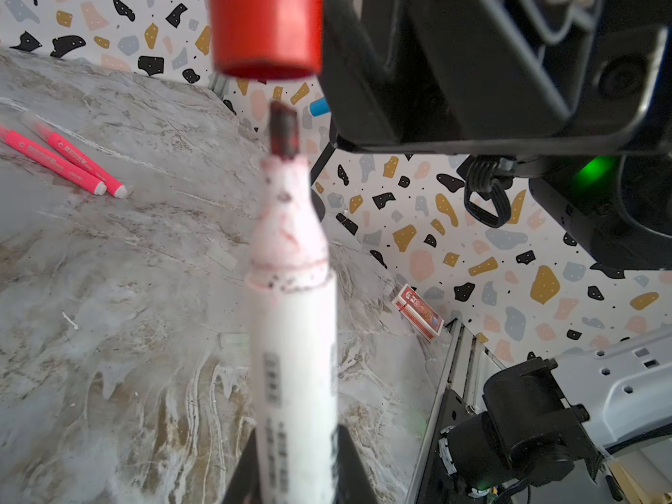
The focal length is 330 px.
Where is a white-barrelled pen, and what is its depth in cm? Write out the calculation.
Pixel: (289, 407)
Edge pixels: (249, 319), (336, 314)
Size in pixels = √((336 - 249)² + (319 - 314)²) = 87 px
Actual size ≈ 1.4 cm
Distance from the camera = focal length × actual size / size in pixels = 330 × 1.4 / 87 = 5.3 cm
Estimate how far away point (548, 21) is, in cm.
6.4
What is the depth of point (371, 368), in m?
0.420
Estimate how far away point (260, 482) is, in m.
0.060
